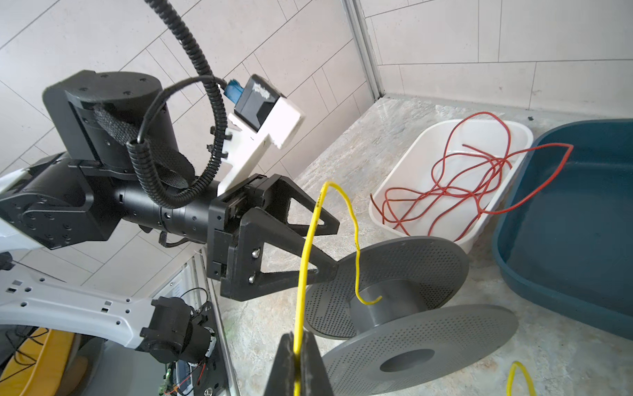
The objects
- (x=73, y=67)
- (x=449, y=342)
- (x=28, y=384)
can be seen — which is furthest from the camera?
(x=28, y=384)

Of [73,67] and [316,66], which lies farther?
[316,66]

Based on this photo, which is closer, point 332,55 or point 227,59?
point 227,59

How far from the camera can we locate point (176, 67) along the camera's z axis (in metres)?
0.529

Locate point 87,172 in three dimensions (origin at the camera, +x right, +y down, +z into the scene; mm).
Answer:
(-178, -19, 170)

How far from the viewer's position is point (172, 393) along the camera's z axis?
407 mm

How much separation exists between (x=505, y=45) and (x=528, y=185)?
0.275 m

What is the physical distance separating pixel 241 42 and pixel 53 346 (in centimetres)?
82.6

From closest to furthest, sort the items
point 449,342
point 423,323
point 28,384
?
1. point 423,323
2. point 449,342
3. point 28,384

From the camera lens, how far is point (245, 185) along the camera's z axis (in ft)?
0.664

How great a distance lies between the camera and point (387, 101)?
0.728m

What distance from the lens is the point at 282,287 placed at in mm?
176

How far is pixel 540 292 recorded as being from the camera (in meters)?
0.251

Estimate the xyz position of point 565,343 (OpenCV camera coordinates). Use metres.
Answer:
(0.268, 0.147, 0.266)

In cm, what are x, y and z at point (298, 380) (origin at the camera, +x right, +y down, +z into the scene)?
(-0.6, 5.6, 7.3)

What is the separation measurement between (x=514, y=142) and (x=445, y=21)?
0.293 metres

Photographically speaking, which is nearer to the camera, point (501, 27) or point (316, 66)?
point (501, 27)

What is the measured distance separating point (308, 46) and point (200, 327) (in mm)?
696

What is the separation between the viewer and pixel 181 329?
0.388 meters

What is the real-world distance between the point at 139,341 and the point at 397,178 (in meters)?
0.506

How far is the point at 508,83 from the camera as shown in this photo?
506 millimetres

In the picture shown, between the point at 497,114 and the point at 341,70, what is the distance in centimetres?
41.4

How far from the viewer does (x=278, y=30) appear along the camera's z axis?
61.0 cm
